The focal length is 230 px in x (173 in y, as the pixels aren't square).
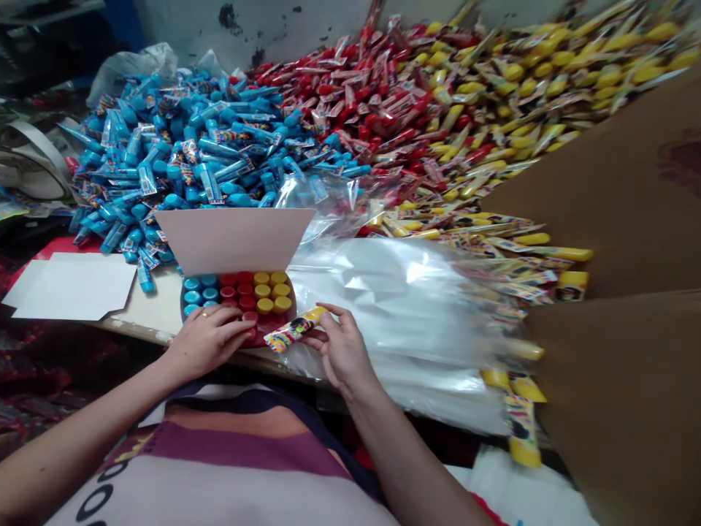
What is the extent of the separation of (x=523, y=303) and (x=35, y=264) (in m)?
0.93

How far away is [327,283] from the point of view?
1.595 feet

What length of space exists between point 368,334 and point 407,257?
213 mm

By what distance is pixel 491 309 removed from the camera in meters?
0.53

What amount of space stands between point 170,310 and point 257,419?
0.28 metres

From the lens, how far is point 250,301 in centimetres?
34.1

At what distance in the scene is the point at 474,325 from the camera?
508 mm

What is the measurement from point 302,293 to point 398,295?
16.4 centimetres

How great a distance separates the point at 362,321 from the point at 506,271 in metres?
0.29

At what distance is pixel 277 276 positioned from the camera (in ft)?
1.25

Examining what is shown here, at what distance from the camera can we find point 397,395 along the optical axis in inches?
17.34

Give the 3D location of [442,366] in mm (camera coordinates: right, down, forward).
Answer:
(124, 211, 462)

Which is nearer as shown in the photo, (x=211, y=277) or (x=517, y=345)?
(x=211, y=277)

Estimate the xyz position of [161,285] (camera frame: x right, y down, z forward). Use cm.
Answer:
(-37.0, 6.6, 37.5)

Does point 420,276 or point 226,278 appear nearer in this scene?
point 226,278

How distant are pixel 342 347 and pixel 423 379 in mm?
211

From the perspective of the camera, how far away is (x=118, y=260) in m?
0.34

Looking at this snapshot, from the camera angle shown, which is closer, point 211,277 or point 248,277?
point 211,277

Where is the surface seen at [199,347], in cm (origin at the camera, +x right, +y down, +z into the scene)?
(-16.0, 13.4, 22.4)

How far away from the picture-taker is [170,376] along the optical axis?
195mm

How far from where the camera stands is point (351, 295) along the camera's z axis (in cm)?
48.5
